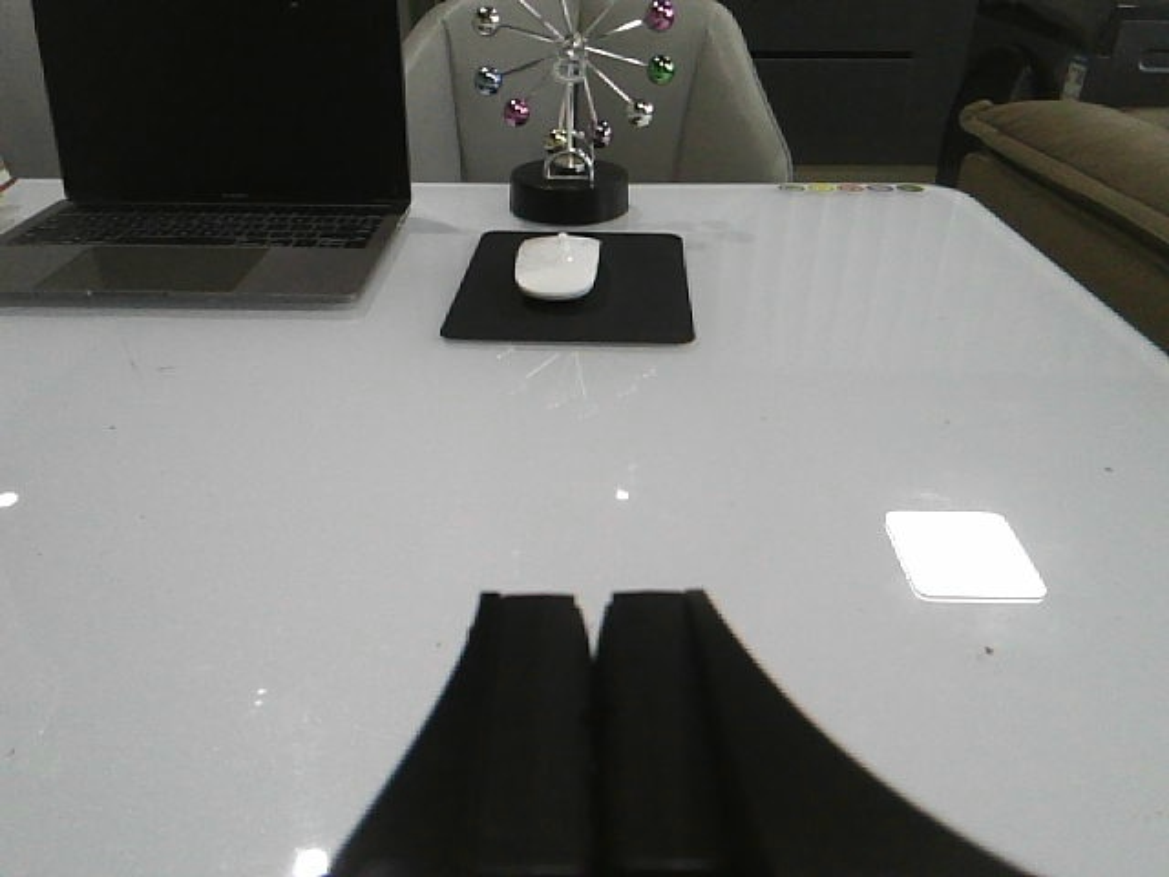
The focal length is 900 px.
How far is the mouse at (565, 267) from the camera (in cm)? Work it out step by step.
Physical span ≈ 5.8 cm
Edge pixels: (515, 260), (597, 272)
Apparent span = √((597 − 515)² + (272 − 260)²) = 83 px
Depth = focal length × physical span / apparent span = 900 × 5.8 / 83 = 62.9 cm
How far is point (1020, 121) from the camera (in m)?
1.481
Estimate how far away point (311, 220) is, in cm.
74.5
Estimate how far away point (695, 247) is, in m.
0.722
